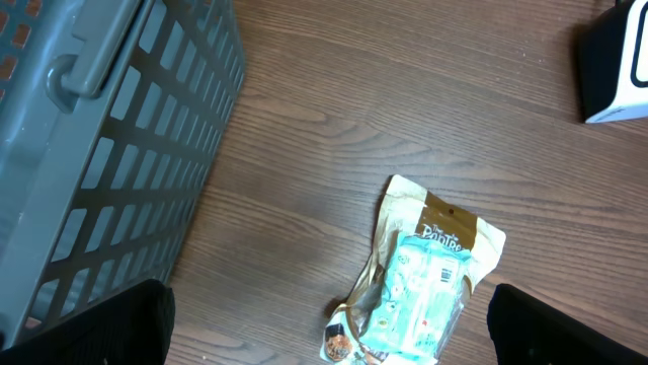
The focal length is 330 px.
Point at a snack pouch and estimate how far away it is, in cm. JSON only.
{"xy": [425, 274], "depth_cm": 33.5}
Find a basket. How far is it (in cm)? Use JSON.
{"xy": [91, 152], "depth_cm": 13.8}
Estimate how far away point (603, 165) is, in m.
0.397
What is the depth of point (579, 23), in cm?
40.5
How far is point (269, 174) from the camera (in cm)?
39.3
